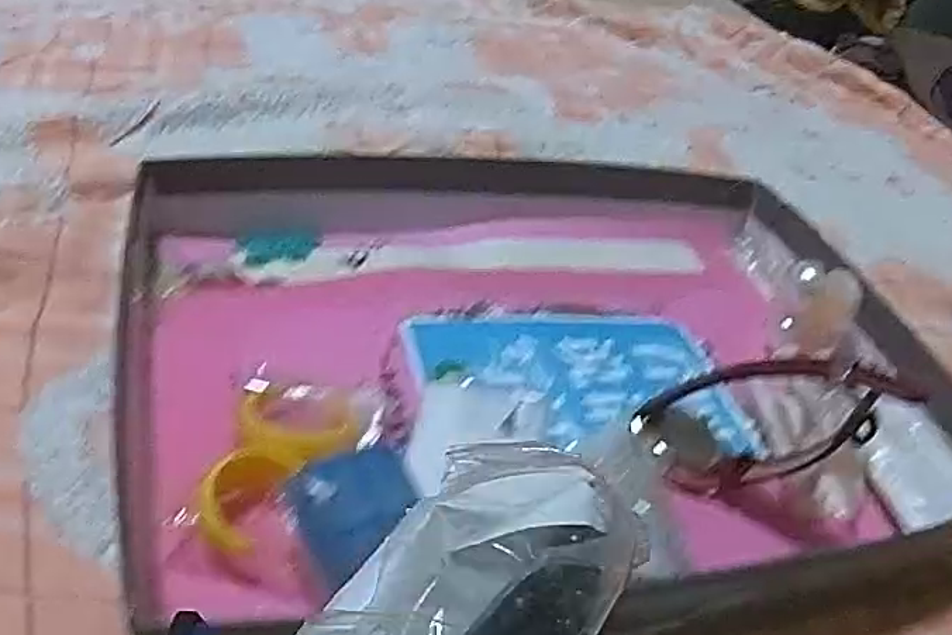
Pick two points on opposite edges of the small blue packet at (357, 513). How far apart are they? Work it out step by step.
Physical span ≈ 3.2 cm
Edges: (299, 538), (415, 490)
Span in pixels = sqrt((415 - 299)^2 + (538 - 490)^2) = 126 px
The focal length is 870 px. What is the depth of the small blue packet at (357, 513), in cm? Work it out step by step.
Depth = focal length * physical span / span in pixels = 870 * 3.2 / 126 = 22.1 cm
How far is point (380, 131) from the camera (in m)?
0.464
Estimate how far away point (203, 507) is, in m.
0.233
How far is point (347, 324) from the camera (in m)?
0.323
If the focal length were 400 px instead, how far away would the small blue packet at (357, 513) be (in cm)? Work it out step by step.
Depth = focal length * physical span / span in pixels = 400 * 3.2 / 126 = 10.2 cm
